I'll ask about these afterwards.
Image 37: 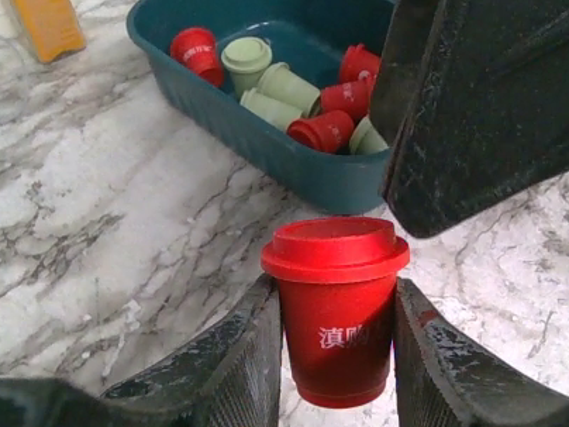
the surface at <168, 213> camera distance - 0.374 m
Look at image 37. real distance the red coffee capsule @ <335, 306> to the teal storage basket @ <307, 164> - 0.200 m
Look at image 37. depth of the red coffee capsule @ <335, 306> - 0.125 m
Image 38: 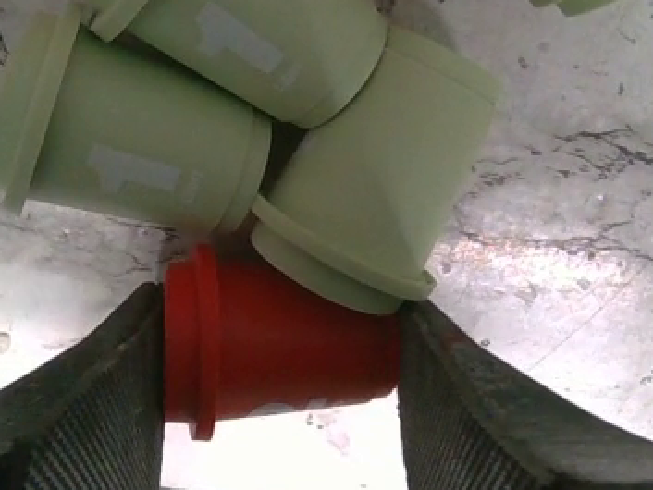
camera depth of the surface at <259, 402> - 0.132 m
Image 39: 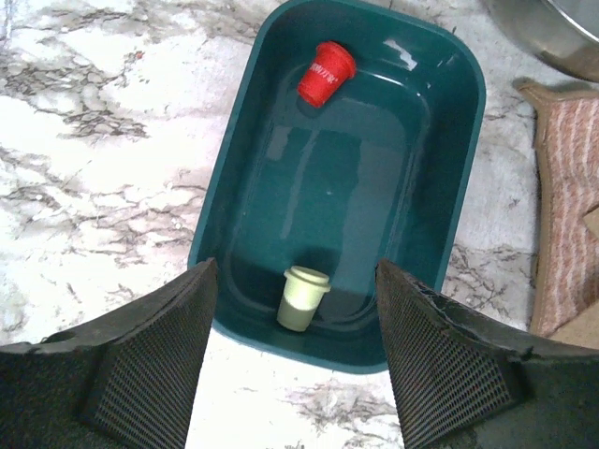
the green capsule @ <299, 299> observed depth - 0.267 m
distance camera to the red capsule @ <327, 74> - 0.281 m
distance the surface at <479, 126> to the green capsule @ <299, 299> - 0.174 m
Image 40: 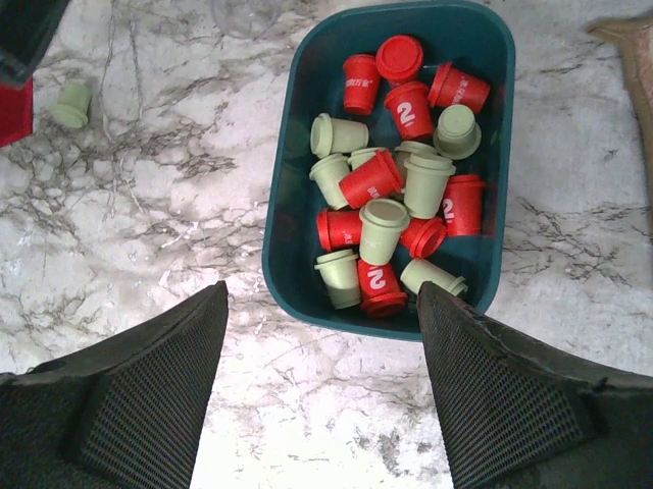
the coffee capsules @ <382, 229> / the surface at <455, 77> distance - 0.135 m
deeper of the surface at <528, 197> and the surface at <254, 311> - the surface at <254, 311>
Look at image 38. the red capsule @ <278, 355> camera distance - 0.130 m
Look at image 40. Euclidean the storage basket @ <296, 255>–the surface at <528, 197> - 0.189 m
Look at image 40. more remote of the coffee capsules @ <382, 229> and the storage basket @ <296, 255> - the storage basket
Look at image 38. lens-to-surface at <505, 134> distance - 0.143 m
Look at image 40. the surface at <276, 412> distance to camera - 0.343 m
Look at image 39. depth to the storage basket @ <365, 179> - 0.307 m
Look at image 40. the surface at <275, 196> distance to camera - 0.300 m
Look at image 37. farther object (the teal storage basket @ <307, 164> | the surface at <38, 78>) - the surface at <38, 78>
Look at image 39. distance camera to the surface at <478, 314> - 0.091 m
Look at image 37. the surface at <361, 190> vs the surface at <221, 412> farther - the surface at <361, 190>
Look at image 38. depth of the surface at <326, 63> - 0.110 m
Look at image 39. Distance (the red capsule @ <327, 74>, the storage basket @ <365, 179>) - 0.088 m
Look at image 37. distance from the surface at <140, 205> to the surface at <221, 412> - 0.312 m
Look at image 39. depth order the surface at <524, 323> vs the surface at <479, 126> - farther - the surface at <524, 323>
